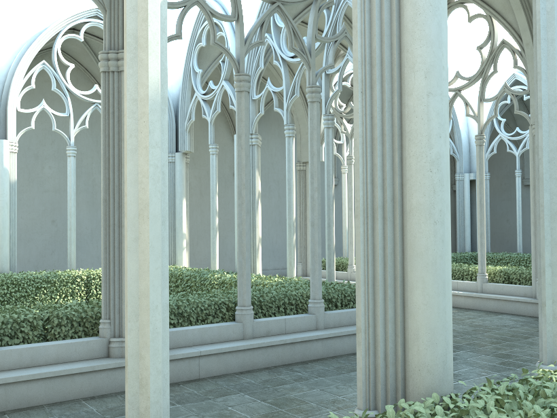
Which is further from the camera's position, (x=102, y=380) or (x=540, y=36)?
(x=102, y=380)

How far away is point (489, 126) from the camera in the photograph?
78.3 feet

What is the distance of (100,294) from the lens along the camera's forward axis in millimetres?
14758

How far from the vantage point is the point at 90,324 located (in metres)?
7.56

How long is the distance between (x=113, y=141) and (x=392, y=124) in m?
4.67

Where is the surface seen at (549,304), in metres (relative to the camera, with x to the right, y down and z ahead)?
(2.09, 0.74, 4.61)

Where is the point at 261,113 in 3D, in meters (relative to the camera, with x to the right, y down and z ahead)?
(-0.38, -2.13, 13.41)

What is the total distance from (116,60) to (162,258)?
17.1 feet

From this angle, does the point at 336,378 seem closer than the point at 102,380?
No

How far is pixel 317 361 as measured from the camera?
27.8 ft

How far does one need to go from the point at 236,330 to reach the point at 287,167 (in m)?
5.05

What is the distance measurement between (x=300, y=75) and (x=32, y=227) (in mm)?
10974

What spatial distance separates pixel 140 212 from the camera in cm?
275

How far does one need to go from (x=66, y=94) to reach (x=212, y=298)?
30.2ft

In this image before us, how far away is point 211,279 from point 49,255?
835 cm

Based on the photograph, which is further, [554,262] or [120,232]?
[120,232]

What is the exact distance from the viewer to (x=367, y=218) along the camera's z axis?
3.54 metres

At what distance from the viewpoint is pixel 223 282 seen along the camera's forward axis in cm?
1275

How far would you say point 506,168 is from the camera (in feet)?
91.8

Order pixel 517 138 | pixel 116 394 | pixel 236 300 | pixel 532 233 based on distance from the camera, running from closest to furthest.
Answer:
pixel 116 394 → pixel 236 300 → pixel 532 233 → pixel 517 138

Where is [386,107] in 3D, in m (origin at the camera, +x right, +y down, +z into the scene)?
(0.63, -0.60, 3.55)

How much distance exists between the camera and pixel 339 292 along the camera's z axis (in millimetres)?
9892

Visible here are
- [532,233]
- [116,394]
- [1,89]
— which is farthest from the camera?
[1,89]
